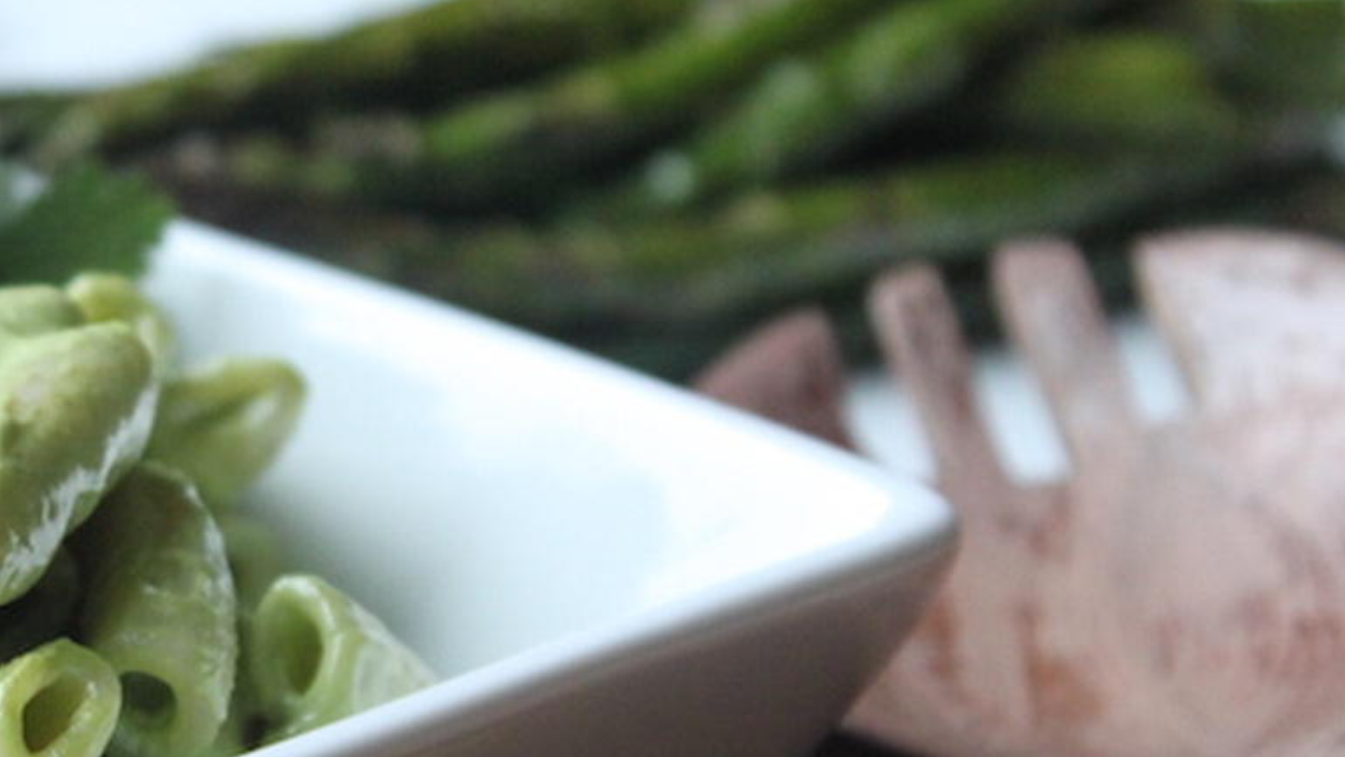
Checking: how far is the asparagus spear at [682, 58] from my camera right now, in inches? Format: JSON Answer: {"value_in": 28.4}
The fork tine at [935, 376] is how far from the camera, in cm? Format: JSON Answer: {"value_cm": 50.4}
